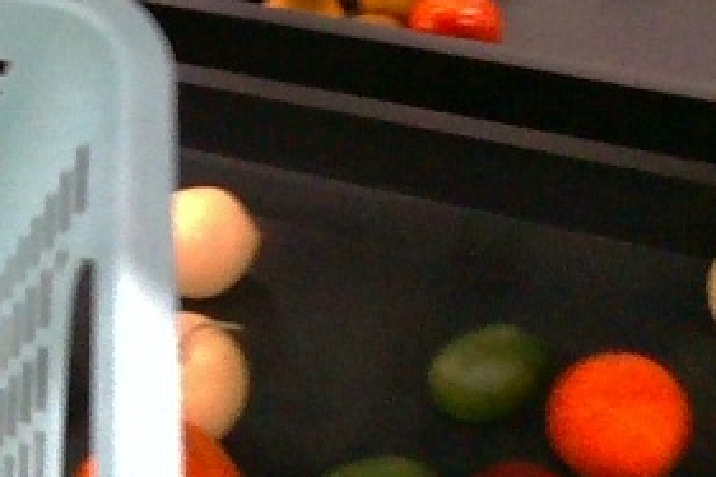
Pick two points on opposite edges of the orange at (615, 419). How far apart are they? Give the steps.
Physical span ≈ 8.1 cm
Opposite edges: (546, 419), (691, 419)
Apparent span = 691 - 546 = 145 px
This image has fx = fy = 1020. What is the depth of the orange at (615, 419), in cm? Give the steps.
Distance from the camera = focal length * physical span / apparent span = 1020 * 8.1 / 145 = 57.0 cm
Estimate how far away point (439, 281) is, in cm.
73.4
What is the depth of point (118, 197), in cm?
29.4
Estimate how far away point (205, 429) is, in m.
0.57
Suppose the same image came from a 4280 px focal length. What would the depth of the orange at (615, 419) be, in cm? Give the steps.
Distance from the camera = focal length * physical span / apparent span = 4280 * 8.1 / 145 = 239.1 cm
